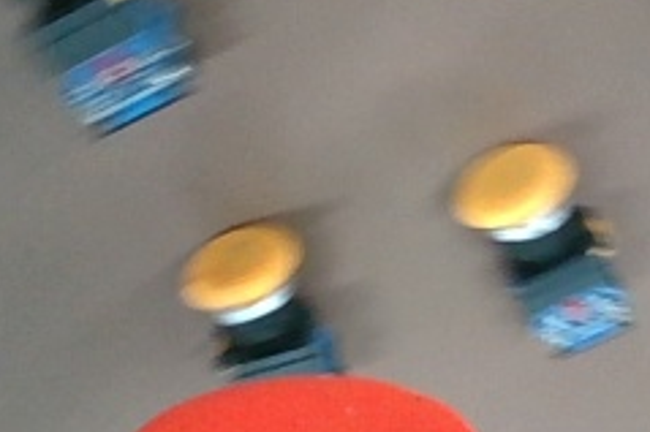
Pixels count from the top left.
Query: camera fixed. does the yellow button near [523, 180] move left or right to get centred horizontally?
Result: left
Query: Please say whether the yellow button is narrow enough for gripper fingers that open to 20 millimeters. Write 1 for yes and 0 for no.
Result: 0
